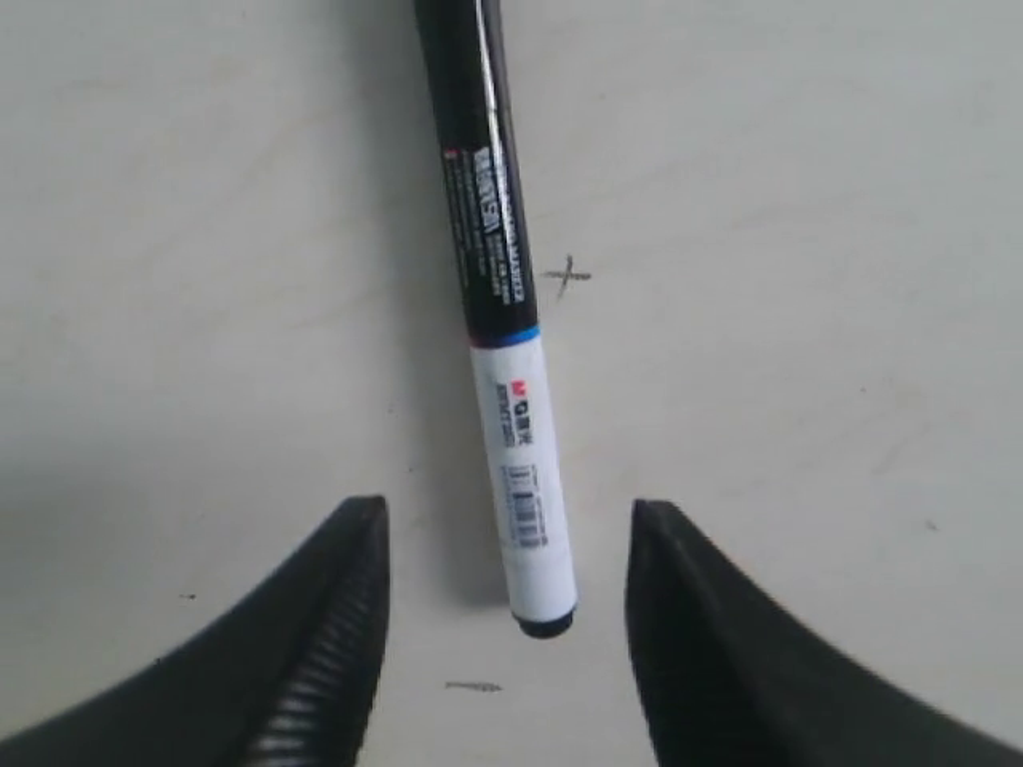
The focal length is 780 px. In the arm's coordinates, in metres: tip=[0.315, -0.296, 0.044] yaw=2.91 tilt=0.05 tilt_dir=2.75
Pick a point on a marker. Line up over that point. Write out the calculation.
Marker: at (505, 368)
Going straight down, the gripper lands at: (507, 432)
Offset right in the picture ~ 0.000 m
Offset up in the picture ~ 0.013 m
Picture right, in the arm's axes = (cos(yaw), sin(yaw)) = (cos(2.91), sin(2.91)) = (-0.973, 0.230)
Picture up, in the arm's axes = (-sin(yaw), cos(yaw)) = (-0.230, -0.973)
Move = offset right * picture right + offset up * picture up = 0.000 * (-0.973, 0.230) + 0.013 * (-0.230, -0.973) = (-0.003, -0.013) m
Goal = tip + move = (0.315, -0.296) + (-0.003, -0.013) = (0.312, -0.309) m
Length of the move = sqrt((-0.003)**2 + (-0.013)**2) = 0.013 m
Already lined up (within 0.02 m)? 0.013 < 0.02, so yes
